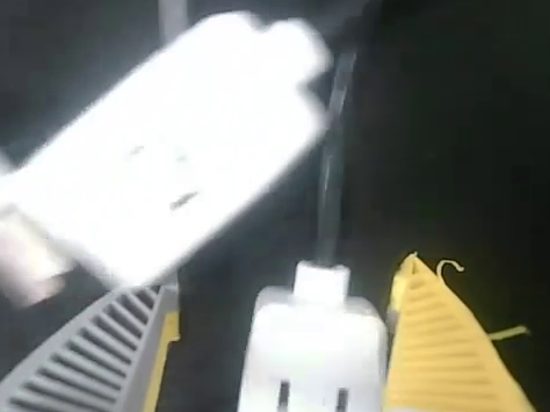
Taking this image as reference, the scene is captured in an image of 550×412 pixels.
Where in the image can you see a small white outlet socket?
(309, 389)

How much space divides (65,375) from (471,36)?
106 millimetres

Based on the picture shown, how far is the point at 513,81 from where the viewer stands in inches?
4.77

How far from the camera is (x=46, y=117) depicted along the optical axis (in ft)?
0.366

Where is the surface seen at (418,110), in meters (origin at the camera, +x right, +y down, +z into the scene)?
(0.032, -0.021, 0.121)

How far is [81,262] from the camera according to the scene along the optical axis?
12.0cm

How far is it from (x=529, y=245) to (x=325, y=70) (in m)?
0.064

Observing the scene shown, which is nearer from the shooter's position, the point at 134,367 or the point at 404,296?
the point at 134,367

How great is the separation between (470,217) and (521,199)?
1.2cm

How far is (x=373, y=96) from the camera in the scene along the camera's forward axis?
0.119 meters

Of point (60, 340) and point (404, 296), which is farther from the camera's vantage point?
point (404, 296)

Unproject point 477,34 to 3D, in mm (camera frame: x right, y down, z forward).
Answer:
(44, -37, 118)

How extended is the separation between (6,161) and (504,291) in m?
0.120

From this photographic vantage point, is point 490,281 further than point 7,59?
Yes

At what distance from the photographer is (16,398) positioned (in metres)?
0.081

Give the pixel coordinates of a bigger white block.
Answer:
[171, 156]

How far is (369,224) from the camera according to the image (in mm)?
126

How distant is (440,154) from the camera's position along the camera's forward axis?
12.3 centimetres

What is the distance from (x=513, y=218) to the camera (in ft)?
0.420
